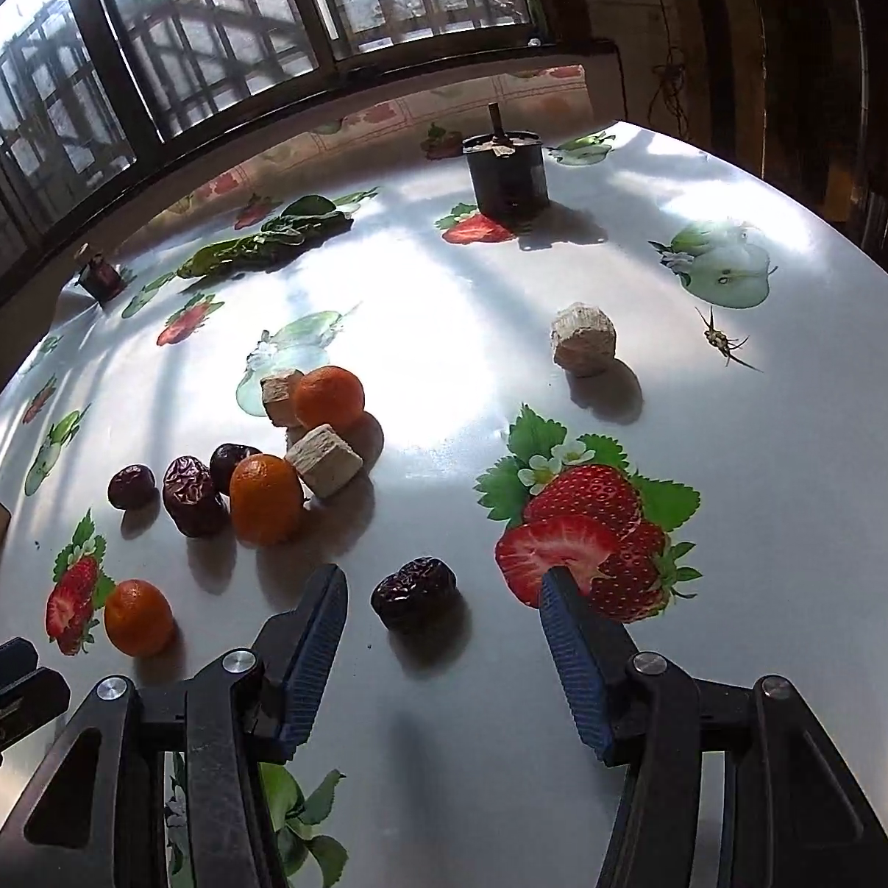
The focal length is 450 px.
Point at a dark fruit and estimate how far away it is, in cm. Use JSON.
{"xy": [416, 594], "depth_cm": 13.2}
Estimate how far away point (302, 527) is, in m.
0.17
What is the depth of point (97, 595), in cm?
17.8
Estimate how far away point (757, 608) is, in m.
0.11
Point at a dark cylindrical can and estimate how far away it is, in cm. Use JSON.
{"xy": [510, 189], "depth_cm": 28.2}
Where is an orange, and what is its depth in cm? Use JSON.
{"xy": [138, 617], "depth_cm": 13.9}
